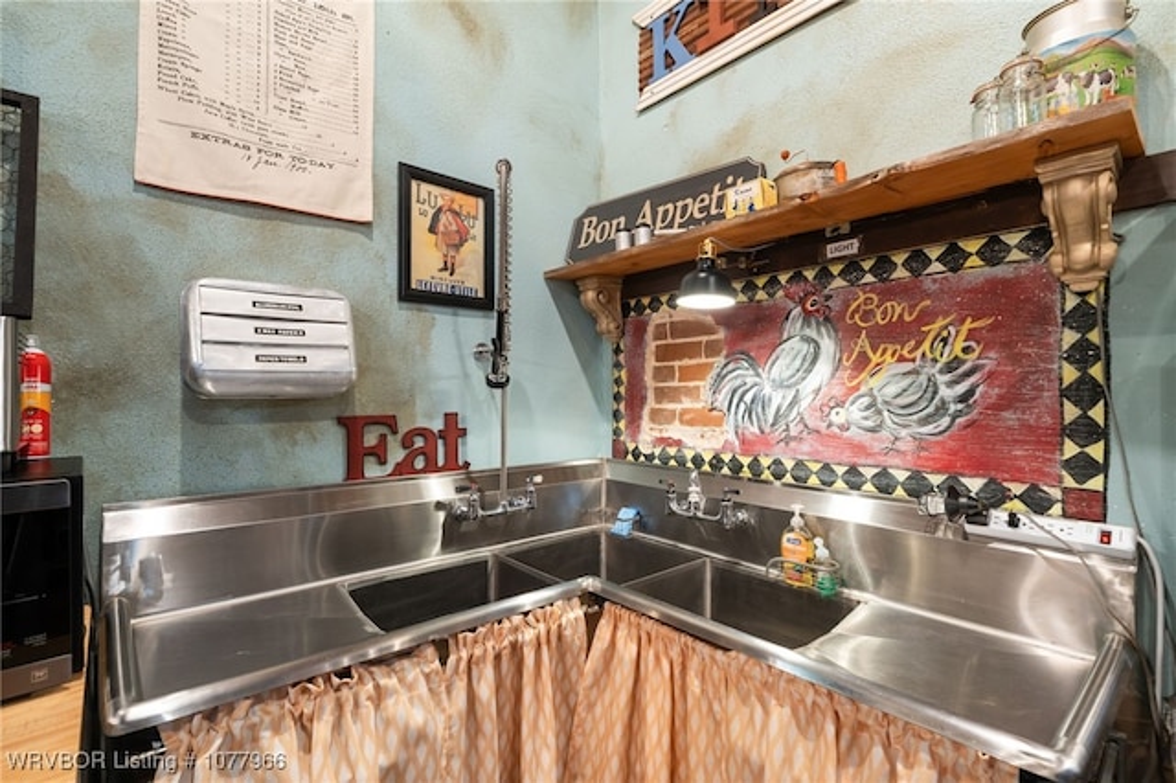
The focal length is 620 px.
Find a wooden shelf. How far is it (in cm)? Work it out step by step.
Position in the image: (914, 193)
Endpoints: (544, 276), (1140, 149)
Size in pixels = sqrt((1140 - 544)^2 + (276 - 149)^2) = 609 px
Real size: about 125.4 cm
Depth = focal length * real size / size in pixels = 620 * 125.4 / 609 = 127.7 cm
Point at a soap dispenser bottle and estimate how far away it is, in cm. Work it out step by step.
Position in the image: (796, 550)
Endpoints: (794, 504), (800, 585)
Size in pixels = sqrt((800 - 794)^2 + (585 - 504)^2) = 81 px
Real size: about 20.2 cm
Depth = focal length * real size / size in pixels = 620 * 20.2 / 81 = 154.6 cm
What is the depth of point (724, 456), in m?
1.89
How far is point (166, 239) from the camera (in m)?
1.43
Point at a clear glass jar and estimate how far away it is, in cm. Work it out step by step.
Position in the image: (1022, 92)
Endpoints: (1020, 127), (1026, 56)
Size in pixels = sqrt((1026 - 1020)^2 + (127 - 56)^2) = 71 px
Real size: about 13.8 cm
Depth = focal length * real size / size in pixels = 620 * 13.8 / 71 = 120.5 cm
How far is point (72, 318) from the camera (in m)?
1.32
